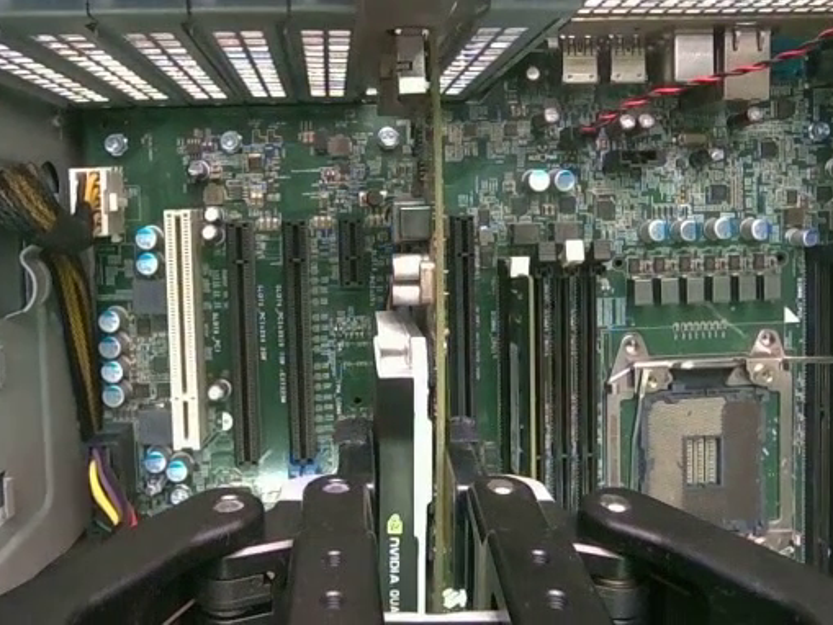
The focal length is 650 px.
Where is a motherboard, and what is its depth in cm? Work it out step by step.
Location: (629, 252)
Edge pixels: (98, 278), (812, 311)
Apparent size = sqrt((812 - 98)^2 + (311 - 278)^2) = 715 px
Actual size ≈ 27.9 cm
Depth = focal length * actual size / apparent size = 650 * 27.9 / 715 = 25.4 cm
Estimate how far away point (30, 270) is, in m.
0.191
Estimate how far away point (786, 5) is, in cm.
20.5
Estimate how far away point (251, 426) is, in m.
0.238
